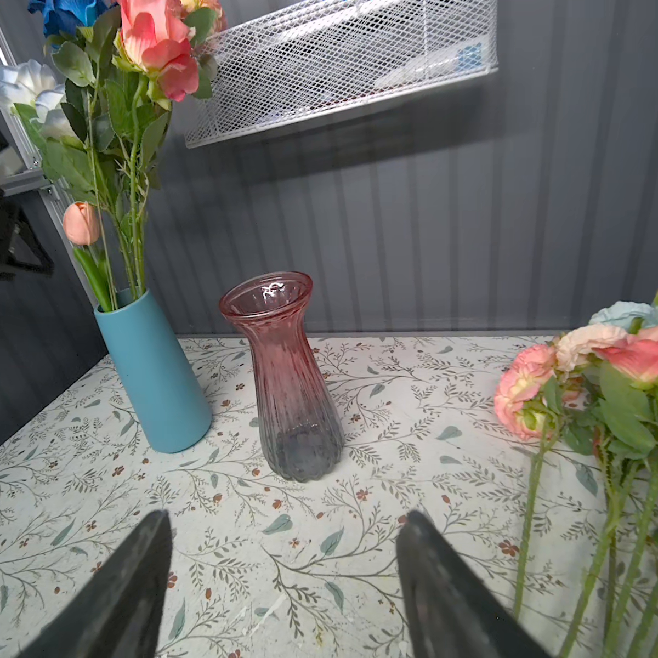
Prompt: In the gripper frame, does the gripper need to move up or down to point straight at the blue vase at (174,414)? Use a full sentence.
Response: In the gripper's own frame, the vertical direction toward the blue vase at (174,414) is down.

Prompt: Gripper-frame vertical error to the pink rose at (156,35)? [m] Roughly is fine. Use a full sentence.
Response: The up/down move of the end effector in its own frame that lines it up with the pink rose at (156,35) is 0.15 m up.

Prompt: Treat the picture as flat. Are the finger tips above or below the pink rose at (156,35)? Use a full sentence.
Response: The finger tips appear below the pink rose at (156,35) in the picture.

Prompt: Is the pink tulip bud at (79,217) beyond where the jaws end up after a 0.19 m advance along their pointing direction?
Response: yes

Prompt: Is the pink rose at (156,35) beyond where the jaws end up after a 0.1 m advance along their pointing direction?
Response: yes

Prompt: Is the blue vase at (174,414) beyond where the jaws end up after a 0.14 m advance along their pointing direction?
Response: yes

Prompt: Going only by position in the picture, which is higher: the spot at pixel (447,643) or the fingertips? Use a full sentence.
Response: In the picture, the fingertips appear higher than the spot at pixel (447,643).

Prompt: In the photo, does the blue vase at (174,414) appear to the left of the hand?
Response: yes

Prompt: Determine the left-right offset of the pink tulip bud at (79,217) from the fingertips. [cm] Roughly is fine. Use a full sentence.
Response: The lateral offset of the pink tulip bud at (79,217) from the gripper fingertips is 22 cm to the left.

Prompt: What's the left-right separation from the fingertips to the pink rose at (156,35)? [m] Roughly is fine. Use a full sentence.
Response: The TCP must translate sideways to align with the pink rose at (156,35), by 0.10 m to the left.

